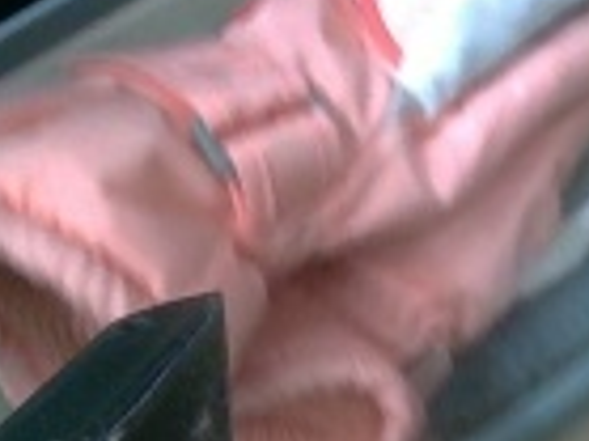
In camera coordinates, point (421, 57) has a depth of 7 inches.
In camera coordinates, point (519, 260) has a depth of 8 inches.
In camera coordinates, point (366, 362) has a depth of 7 inches.
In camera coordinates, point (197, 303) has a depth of 4 inches.
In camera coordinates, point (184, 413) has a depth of 3 inches.
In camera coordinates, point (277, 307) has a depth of 7 inches.
